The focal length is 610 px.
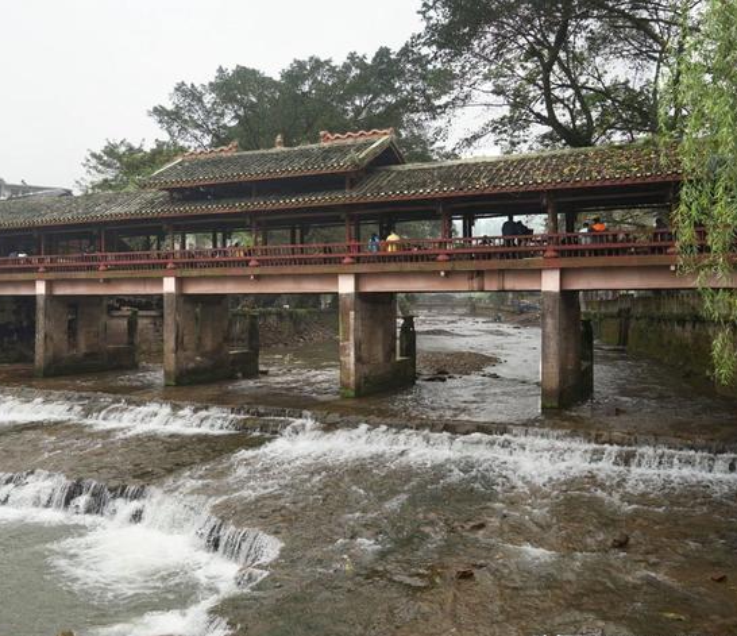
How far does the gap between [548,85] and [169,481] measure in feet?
76.4

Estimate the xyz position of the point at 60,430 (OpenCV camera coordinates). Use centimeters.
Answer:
(-960, 348, 1876)

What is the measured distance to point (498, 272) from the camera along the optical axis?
19251 mm

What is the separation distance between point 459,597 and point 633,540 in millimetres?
3558

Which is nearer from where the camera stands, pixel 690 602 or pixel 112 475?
pixel 690 602

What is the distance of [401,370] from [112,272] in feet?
42.0

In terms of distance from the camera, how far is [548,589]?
28.3 ft

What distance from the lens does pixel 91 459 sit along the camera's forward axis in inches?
605

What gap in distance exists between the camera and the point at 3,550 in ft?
36.3

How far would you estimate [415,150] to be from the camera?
142ft

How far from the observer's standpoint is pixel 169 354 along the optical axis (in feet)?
79.4

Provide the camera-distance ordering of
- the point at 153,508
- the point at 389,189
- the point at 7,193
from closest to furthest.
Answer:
the point at 153,508 → the point at 389,189 → the point at 7,193

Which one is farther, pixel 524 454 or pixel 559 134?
pixel 559 134

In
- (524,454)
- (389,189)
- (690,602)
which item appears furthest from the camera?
(389,189)

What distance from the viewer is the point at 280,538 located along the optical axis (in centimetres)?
1045

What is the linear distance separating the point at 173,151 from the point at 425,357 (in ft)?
84.0

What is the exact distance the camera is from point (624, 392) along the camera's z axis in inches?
892

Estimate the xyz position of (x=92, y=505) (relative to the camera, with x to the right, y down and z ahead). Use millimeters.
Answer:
(-5914, 4015, 12967)

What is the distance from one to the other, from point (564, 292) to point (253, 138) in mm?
32916

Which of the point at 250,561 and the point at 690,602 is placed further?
the point at 250,561

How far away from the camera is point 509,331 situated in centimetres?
5890

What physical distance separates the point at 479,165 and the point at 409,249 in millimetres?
3787

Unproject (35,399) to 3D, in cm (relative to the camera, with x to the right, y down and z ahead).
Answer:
(-1233, 300, 2227)
